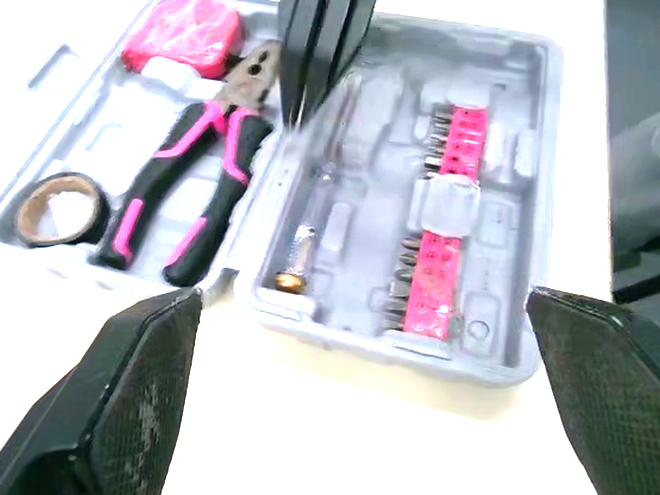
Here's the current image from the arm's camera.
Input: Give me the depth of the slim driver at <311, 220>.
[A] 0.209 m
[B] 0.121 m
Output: [A] 0.209 m
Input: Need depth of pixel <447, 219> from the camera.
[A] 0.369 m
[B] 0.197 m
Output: [B] 0.197 m
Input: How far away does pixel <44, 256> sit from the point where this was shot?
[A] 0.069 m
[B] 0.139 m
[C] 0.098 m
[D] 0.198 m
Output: [D] 0.198 m
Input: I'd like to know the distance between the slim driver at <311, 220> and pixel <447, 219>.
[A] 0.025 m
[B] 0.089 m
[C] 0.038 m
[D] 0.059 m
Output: [D] 0.059 m
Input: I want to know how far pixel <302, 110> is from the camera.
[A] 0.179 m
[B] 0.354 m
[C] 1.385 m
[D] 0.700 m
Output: [A] 0.179 m
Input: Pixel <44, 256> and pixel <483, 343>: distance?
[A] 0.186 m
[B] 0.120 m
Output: [A] 0.186 m
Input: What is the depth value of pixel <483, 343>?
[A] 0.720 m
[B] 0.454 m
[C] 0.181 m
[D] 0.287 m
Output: [C] 0.181 m
